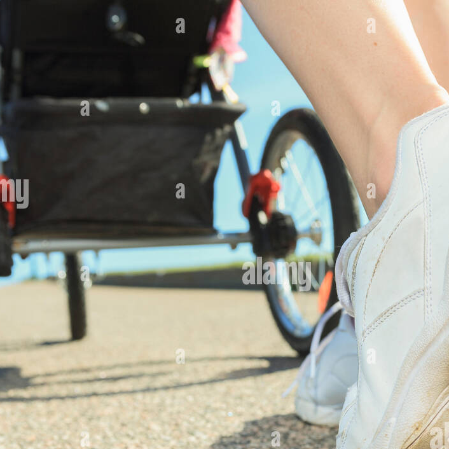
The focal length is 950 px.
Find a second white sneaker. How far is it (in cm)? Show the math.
Pixel: (326, 371)
Edge pixels: (311, 423), (338, 302)
Size in the image = √((338 − 311)² + (423 − 302)²) = 124 px
Real size ≈ 11.6 cm
Depth = focal length × real size / size in the image = 950 × 11.6 / 124 = 88.9 cm
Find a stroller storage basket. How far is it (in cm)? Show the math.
Pixel: (116, 164)
Edge pixels: (6, 167), (219, 160)
Size in the image = √((219 − 6)² + (167 − 160)²) = 213 px
Real size ≈ 28.5 cm
Depth = focal length × real size / size in the image = 950 × 28.5 / 213 = 127.1 cm
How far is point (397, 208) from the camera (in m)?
0.60
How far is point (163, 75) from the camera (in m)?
1.52
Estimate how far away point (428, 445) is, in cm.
57.7
